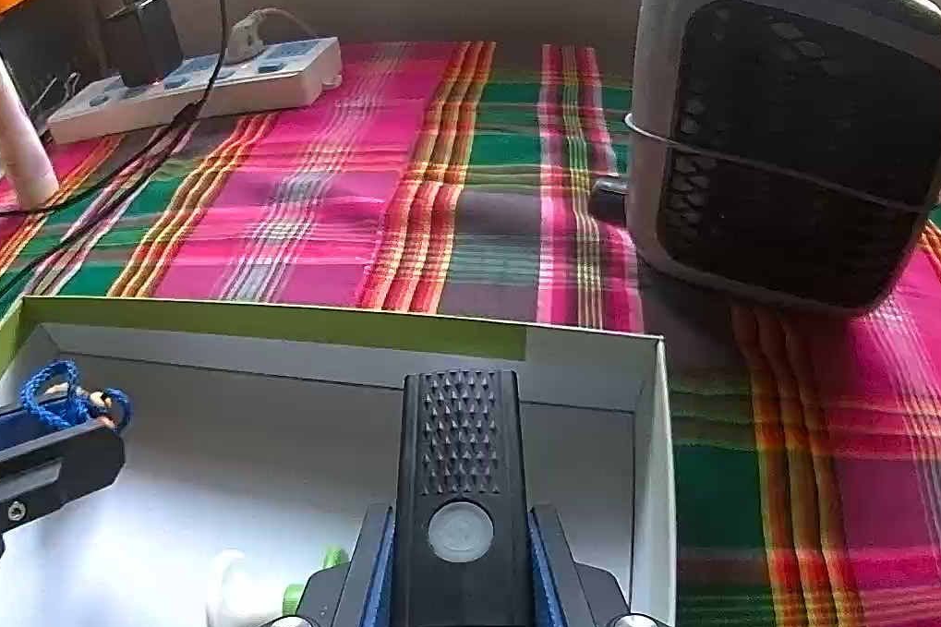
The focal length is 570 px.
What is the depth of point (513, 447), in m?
0.12
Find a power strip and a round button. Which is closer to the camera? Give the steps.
Power strip: pixel (286, 74), depth ~ 31.9 cm
Round button: pixel (461, 533), depth ~ 10.8 cm
Compare the depths: 10.8 < 31.9
Closer: round button
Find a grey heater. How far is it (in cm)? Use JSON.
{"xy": [800, 95], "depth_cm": 13.2}
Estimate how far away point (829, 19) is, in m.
0.11
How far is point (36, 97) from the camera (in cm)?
40.7
